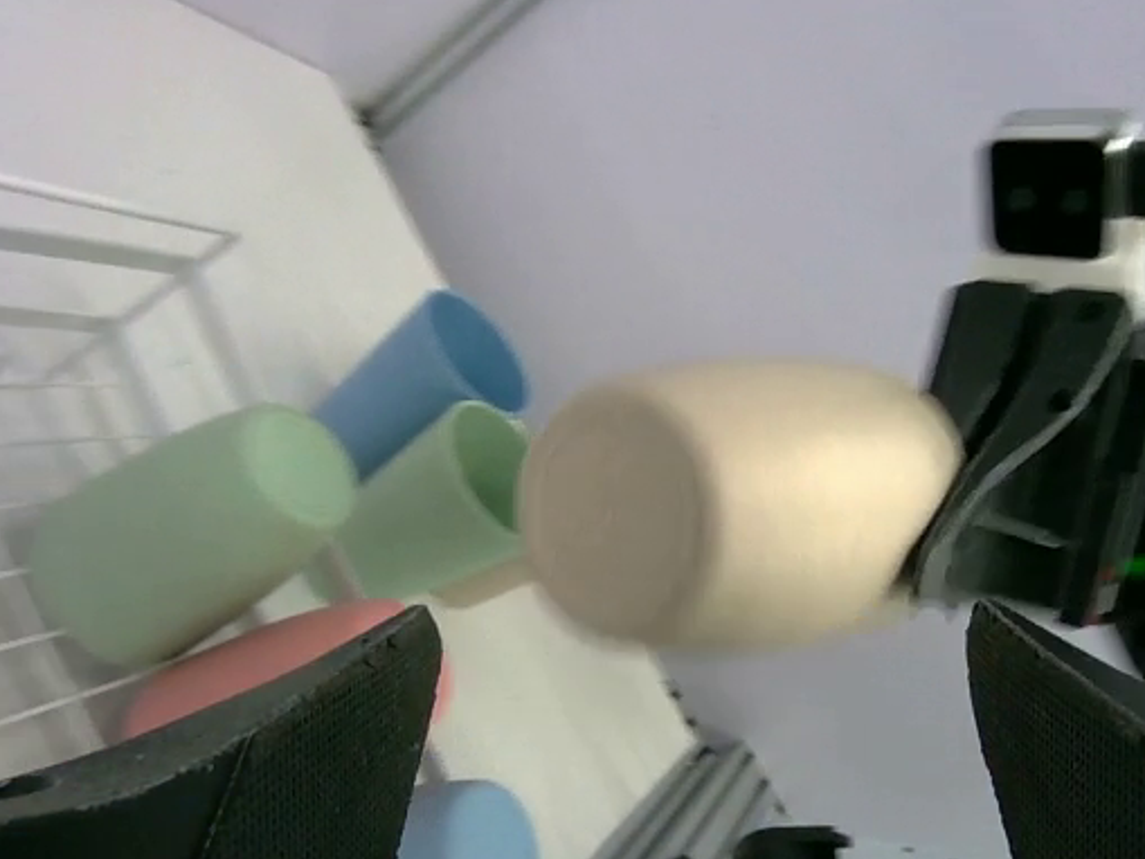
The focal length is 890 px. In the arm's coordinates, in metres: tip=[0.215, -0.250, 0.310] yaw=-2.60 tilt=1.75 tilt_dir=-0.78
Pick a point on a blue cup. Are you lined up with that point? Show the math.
Blue cup: pixel (385, 385)
Spot straight below the gripper: left of the image
Offset right in the image ≈ -0.015 m, after correcting for the viewing angle (in raw pixels, the point is right of the landing spot)
Offset up in the image ≈ 0.344 m
Image right, in the arm's axes = (cos(yaw), sin(yaw)) = (cos(-2.60), sin(-2.60)) = (-0.857, -0.516)
Image up, in the arm's axes = (-sin(yaw), cos(yaw)) = (0.516, -0.857)
Move = offset right * image right + offset up * image up = -0.015 * (-0.857, -0.516) + 0.344 * (0.516, -0.857) = (0.190, -0.287) m
New position = tip + move = (0.215, -0.250) + (0.190, -0.287) = (0.405, -0.537) m
Length of the move = sqrt(0.190^2 + (-0.287)^2) = 0.344 m
Lined up (within 0.02 m)? 0.344 >= 0.02, so no
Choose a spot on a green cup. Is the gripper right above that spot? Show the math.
Green cup: pixel (430, 525)
Spot straight below the gripper: left of the image
Offset right in the image ≈ 0.040 m
Offset up in the image ≈ 0.259 m
Image right, in the arm's axes = (cos(yaw), sin(yaw)) = (cos(-2.60), sin(-2.60)) = (-0.857, -0.516)
Image up, in the arm's axes = (-sin(yaw), cos(yaw)) = (0.516, -0.857)
Move = offset right * image right + offset up * image up = 0.040 * (-0.857, -0.516) + 0.259 * (0.516, -0.857) = (0.099, -0.243) m
New position = tip + move = (0.215, -0.250) + (0.099, -0.243) = (0.314, -0.493) m
Length of the move = sqrt(0.099^2 + (-0.243)^2) = 0.262 m
Lined up (within 0.02 m)? 0.262 >= 0.02, so no
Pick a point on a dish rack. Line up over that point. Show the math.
Dish rack: pixel (104, 349)
Spot straight below the gripper: left of the image
Offset right in the image ≈ -0.122 m, after correcting for the viewing angle (in raw pixels, the point is right of the landing spot)
Offset up in the image ≈ 0.310 m
Image right, in the arm's axes = (cos(yaw), sin(yaw)) = (cos(-2.60), sin(-2.60)) = (-0.857, -0.516)
Image up, in the arm's axes = (-sin(yaw), cos(yaw)) = (0.516, -0.857)
Move = offset right * image right + offset up * image up = -0.122 * (-0.857, -0.516) + 0.310 * (0.516, -0.857) = (0.265, -0.203) m
New position = tip + move = (0.215, -0.250) + (0.265, -0.203) = (0.480, -0.453) m
Length of the move = sqrt(0.265^2 + (-0.203)^2) = 0.334 m
Already lined up (within 0.02 m)? 0.334 >= 0.02, so no
